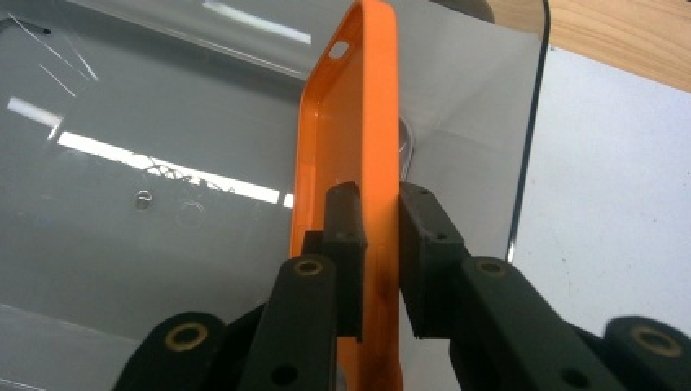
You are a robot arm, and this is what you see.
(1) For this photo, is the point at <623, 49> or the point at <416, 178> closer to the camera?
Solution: the point at <416, 178>
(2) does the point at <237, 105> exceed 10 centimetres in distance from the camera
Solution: yes
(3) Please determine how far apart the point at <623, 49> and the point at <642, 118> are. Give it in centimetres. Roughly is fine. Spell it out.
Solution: seven centimetres
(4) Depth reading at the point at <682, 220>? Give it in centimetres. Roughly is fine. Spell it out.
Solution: twenty centimetres
